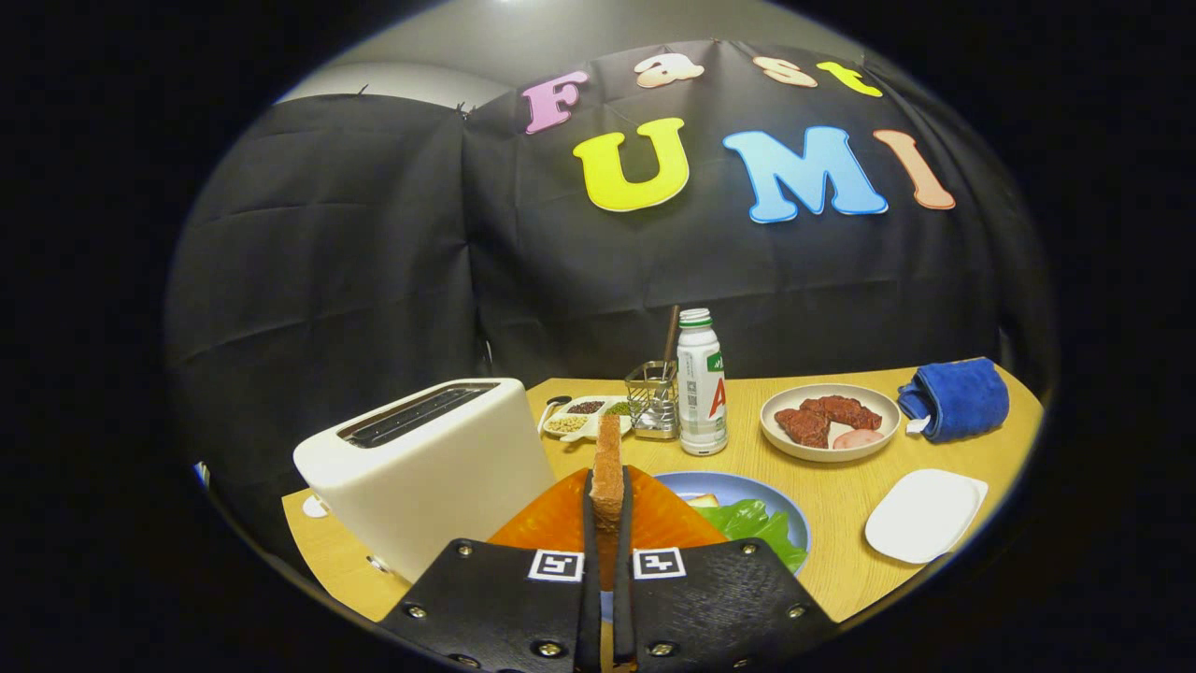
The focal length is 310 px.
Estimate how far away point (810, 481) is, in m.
0.243
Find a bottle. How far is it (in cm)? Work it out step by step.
Pixel: (702, 383)
Edges: (677, 383), (723, 380)
Size in the image = sqrt((723 - 677)**2 + (383 - 380)**2) = 46 px
Physical size ~ 5.4 cm
Distance from the camera = focal length * physical size / size in the image = 310 * 5.4 / 46 = 36.4 cm
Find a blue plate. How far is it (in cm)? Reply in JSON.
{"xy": [794, 519], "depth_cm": 17.4}
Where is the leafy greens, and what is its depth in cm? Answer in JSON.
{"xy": [752, 523], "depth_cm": 18.4}
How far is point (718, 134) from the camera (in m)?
0.532
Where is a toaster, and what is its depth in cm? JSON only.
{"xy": [439, 463], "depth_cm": 16.4}
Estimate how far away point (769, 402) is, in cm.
40.6
